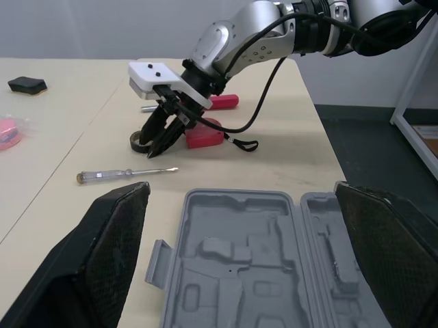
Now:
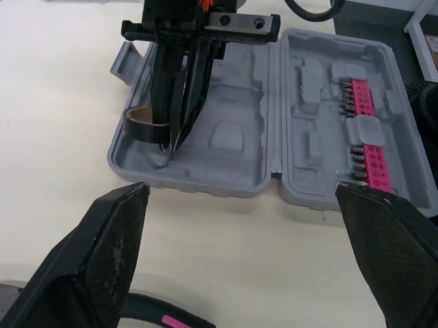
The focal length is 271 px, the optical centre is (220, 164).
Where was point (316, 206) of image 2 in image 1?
out of view
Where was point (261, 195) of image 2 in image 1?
out of view
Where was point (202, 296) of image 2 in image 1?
out of view
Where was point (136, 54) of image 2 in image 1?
[167, 248]
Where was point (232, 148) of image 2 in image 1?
out of view
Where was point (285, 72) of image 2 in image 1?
[314, 245]
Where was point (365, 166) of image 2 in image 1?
out of view
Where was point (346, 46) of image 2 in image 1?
hidden
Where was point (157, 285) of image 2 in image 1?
out of view
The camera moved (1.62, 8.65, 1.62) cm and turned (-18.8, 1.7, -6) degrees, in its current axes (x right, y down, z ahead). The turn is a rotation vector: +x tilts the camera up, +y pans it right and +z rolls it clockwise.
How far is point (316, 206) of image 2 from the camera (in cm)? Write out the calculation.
In image 1: out of view, so can't triangulate
Depth ≈ 19.8 cm
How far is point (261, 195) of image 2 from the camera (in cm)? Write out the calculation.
In image 1: out of view, so can't triangulate
Depth ≈ 20.8 cm
